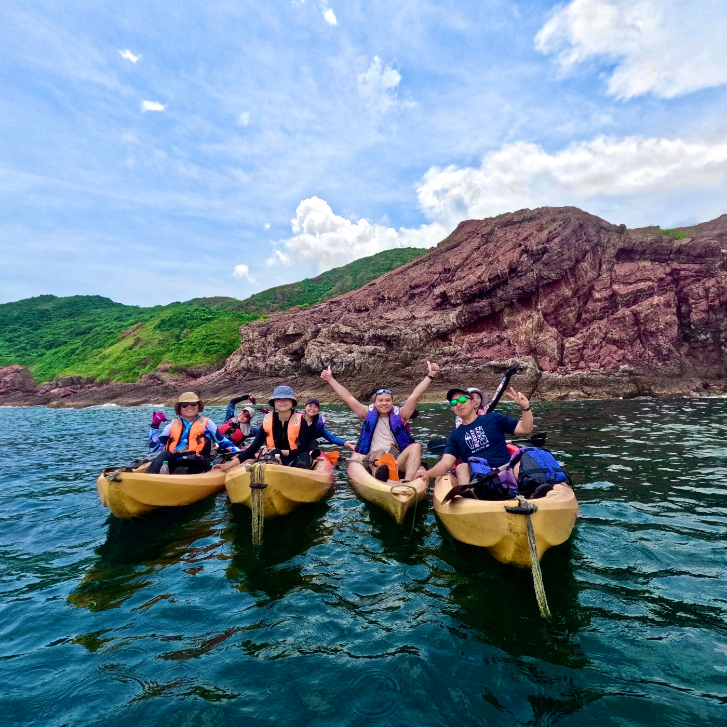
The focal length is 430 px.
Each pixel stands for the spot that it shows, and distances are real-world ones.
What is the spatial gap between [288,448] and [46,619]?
12.7 ft

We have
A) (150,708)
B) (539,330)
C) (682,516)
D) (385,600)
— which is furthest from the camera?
(539,330)

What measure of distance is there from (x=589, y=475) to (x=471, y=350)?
91.1 feet

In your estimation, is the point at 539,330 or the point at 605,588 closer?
the point at 605,588

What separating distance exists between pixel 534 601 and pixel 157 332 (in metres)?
67.8

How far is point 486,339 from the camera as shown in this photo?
36.2m

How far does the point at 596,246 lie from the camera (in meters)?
37.3

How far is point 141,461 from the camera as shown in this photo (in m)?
8.76

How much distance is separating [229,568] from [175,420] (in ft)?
12.8

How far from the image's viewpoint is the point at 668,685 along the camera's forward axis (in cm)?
294

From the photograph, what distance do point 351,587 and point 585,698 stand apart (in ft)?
7.77

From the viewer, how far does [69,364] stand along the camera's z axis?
205 ft

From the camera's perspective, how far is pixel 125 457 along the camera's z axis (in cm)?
1278

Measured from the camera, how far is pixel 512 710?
2795mm

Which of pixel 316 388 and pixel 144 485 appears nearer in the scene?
pixel 144 485

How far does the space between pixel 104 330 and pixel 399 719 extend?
279ft

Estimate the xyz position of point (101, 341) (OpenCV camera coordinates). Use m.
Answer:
(-42.02, -3.53, 69.06)

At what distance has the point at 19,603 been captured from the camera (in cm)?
446

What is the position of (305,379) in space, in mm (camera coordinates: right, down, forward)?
(-5146, 1395, 38000)

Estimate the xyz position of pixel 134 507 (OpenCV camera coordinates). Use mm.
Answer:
(-3563, 2244, 6719)

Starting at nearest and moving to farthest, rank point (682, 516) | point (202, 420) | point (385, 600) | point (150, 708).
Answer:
point (150, 708)
point (385, 600)
point (682, 516)
point (202, 420)

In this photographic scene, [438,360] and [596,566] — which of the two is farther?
[438,360]

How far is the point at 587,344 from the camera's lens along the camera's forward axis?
33188 millimetres
